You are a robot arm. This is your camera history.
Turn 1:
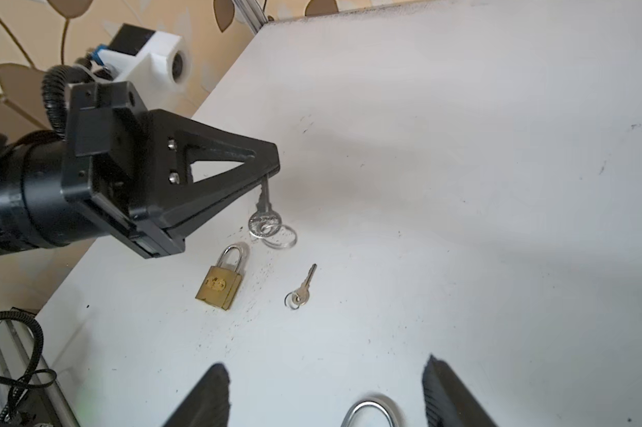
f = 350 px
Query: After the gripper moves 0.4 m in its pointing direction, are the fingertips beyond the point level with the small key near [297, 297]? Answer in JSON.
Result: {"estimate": true}
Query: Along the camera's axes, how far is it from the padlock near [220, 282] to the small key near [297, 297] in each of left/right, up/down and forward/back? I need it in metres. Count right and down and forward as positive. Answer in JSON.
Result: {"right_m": 0.090, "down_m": 0.006, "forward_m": -0.036}
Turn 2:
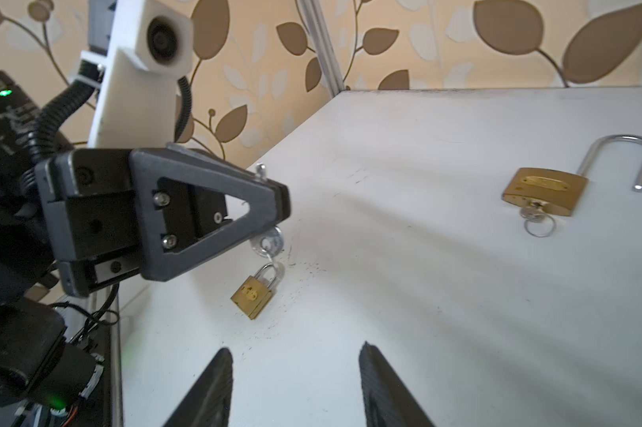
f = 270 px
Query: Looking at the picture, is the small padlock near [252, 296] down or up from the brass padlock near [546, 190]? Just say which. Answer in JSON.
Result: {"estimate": "down"}
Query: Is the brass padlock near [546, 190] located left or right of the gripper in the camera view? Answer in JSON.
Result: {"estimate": "right"}
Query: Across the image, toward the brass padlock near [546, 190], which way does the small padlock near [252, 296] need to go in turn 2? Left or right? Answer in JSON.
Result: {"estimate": "right"}
